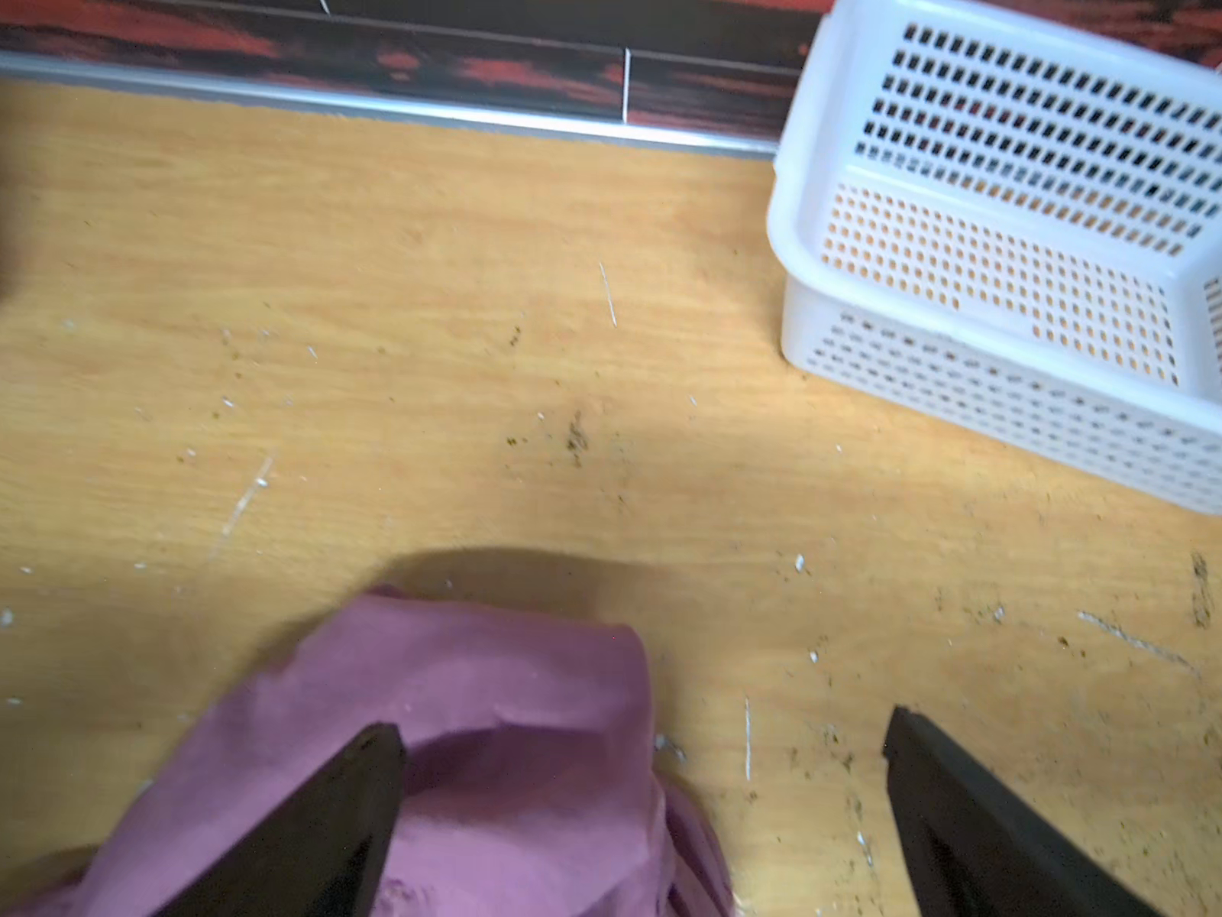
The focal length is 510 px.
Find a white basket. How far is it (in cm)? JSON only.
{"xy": [1063, 218], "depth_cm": 38.9}
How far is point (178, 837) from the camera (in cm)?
16.7
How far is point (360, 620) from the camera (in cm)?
20.3
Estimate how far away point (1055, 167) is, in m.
0.369
